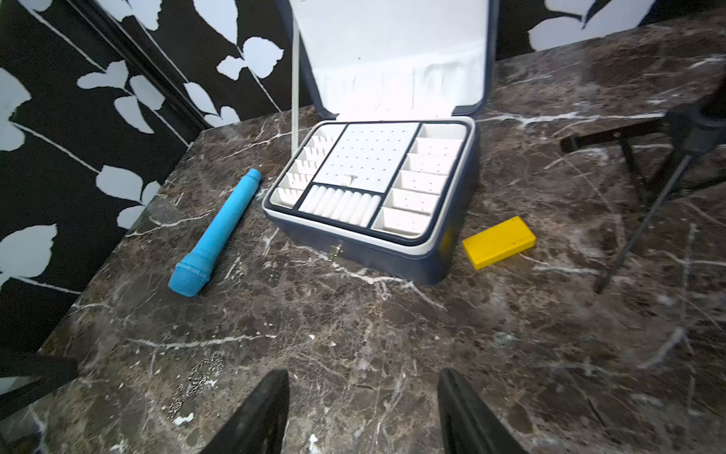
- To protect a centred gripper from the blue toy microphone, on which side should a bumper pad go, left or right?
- Left
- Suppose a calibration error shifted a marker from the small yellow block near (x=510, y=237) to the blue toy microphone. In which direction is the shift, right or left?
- Left
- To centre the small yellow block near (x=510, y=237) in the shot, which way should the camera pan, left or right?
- Right
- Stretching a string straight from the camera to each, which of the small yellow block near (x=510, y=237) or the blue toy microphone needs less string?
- The small yellow block
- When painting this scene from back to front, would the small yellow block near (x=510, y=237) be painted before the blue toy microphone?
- No
